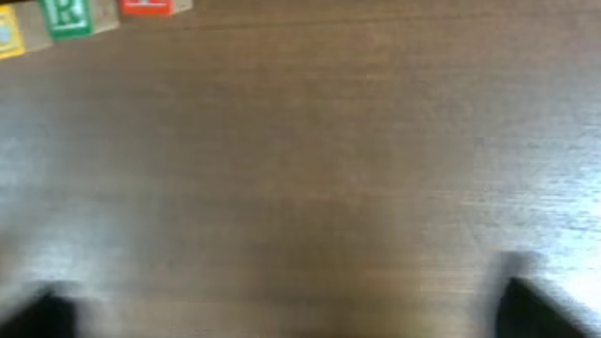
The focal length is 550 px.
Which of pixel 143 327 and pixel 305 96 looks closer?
pixel 305 96

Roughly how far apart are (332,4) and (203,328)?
24.8 centimetres

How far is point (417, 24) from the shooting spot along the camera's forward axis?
292mm

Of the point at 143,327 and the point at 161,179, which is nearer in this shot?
the point at 161,179

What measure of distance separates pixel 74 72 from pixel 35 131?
0.056m

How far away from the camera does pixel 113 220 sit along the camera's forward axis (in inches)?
14.91

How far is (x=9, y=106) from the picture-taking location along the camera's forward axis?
1.178 ft

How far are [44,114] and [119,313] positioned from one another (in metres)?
0.160

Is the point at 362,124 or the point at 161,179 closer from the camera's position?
the point at 362,124

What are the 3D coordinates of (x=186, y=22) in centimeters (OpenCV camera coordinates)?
(-6.8, -8.7, 31.4)

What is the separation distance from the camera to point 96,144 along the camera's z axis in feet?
1.175

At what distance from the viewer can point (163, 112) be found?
0.340m

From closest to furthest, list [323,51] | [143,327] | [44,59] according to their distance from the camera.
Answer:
[323,51] → [44,59] → [143,327]

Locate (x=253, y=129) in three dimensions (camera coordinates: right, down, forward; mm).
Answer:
(-29, -24, 333)

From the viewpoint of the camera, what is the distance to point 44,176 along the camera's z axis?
376 mm

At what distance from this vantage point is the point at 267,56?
1.028 ft

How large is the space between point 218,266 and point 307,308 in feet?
0.216

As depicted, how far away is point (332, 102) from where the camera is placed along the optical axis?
0.318 meters

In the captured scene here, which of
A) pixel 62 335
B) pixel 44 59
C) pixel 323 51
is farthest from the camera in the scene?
pixel 44 59

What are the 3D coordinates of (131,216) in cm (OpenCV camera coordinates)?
(-11.8, 3.3, 37.5)

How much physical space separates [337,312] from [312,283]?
0.026 metres

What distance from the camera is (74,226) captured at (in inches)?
15.27

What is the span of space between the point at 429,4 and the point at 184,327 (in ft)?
0.917
